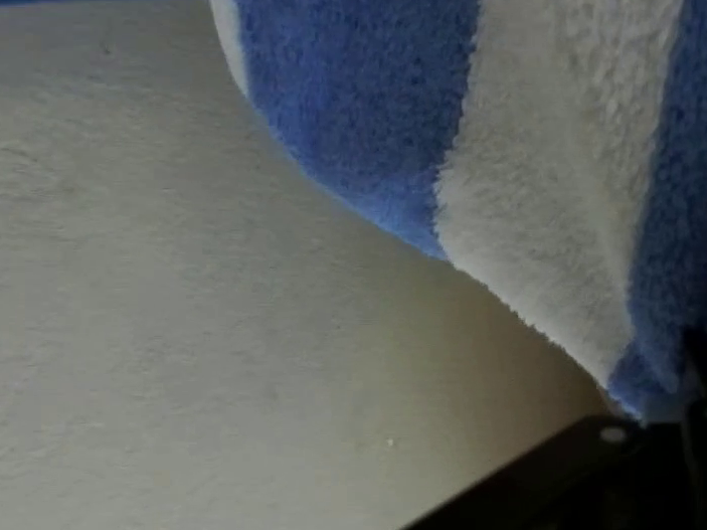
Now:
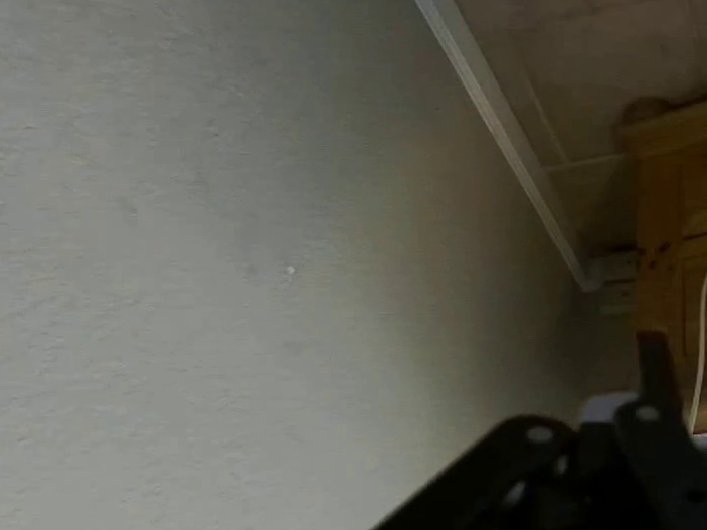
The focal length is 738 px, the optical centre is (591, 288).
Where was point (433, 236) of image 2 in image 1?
[504, 406]
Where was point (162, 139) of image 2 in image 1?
[301, 334]
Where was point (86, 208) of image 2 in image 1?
[245, 398]
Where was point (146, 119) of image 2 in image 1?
[290, 318]
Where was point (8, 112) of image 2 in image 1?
[197, 321]
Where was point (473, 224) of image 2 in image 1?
[536, 393]
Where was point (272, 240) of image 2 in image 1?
[378, 418]
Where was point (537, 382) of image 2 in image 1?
out of view
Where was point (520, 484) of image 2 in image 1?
on the gripper
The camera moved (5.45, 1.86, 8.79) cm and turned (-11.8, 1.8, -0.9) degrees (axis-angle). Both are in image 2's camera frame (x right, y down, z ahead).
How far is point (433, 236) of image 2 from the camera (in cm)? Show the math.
Match in image 1: (504, 406)
Lens distortion: small
Corrected for the turn = (504, 406) rotated by (11.8, -1.8, 0.9) degrees = (481, 252)
Parallax in x = 481 − 433 = 48 px
Pixels from centre = 481 − 591 = -110 px
Depth = (focal length × move right − pixels from centre × move ahead) ÷ parallax = (738 × 5.45 − (-110) × 8.79) ÷ 48 = (4022.1 − (-966.9)) ÷ 48 = 4989 ÷ 48 = 103.9 cm
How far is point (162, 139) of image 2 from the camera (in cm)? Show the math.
Match in image 1: (301, 334)
Lens distortion: small
Corrected for the turn = (301, 334) rotated by (11.8, -1.8, 0.9) degrees = (272, 176)
Parallax in x = 272 − 162 = 110 px
Pixels from centre = 272 − 591 = -319 px
Depth = (focal length × move right − pixels from centre × move ahead) ÷ parallax = (738 × 5.45 − (-319) × 8.79) ÷ 110 = (4022.1 − (-2804.01)) ÷ 110 = 6826.11 ÷ 110 = 62.1 cm
